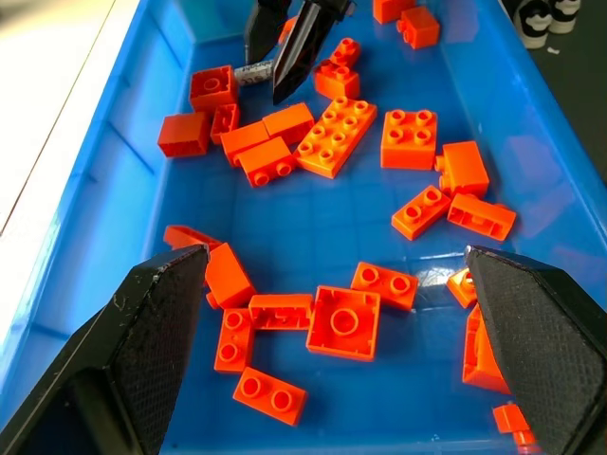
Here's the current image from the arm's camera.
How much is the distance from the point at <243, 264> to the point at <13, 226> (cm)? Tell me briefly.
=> The point at <13, 226> lies at a distance from the point at <243, 264> of about 16.8 cm.
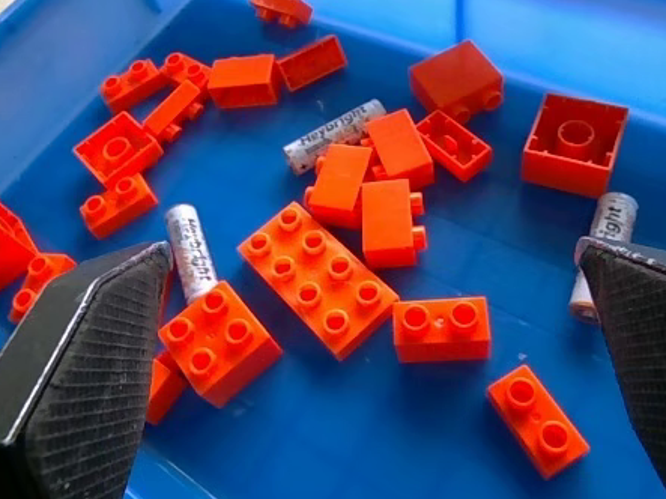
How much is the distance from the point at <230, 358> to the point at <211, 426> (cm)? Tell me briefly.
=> The point at <211, 426> lies at a distance from the point at <230, 358> of about 2.5 cm.
